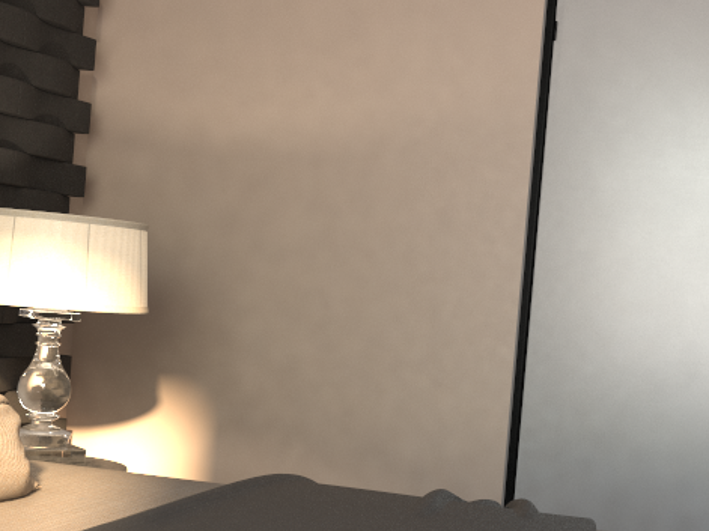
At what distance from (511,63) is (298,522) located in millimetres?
2482

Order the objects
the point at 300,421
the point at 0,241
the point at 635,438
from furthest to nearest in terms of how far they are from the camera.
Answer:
the point at 300,421 > the point at 635,438 > the point at 0,241

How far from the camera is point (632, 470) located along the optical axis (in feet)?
13.3

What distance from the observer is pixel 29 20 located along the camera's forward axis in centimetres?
410

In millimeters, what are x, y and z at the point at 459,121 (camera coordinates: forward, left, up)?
(4235, -334, 457)

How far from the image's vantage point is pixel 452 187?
4.24 m

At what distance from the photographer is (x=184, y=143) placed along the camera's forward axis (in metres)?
4.53

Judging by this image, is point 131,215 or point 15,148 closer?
point 15,148

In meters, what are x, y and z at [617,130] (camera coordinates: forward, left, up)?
(4.13, -0.82, 0.43)

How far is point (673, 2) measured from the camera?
13.4ft

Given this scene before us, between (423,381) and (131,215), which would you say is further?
(131,215)

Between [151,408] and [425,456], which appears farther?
[151,408]

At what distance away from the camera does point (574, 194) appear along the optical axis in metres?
4.16

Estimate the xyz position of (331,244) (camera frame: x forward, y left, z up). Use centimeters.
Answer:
(435, 7, 7)

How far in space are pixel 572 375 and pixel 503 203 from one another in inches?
23.0

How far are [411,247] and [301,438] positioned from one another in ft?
2.34

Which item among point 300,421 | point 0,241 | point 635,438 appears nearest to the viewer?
point 0,241

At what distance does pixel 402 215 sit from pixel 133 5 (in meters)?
1.14

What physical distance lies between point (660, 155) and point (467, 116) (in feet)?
2.04

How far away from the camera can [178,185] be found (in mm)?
4529

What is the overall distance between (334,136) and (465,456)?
3.63 feet

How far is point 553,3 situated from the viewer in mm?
4198

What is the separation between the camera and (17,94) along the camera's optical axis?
4.06 metres
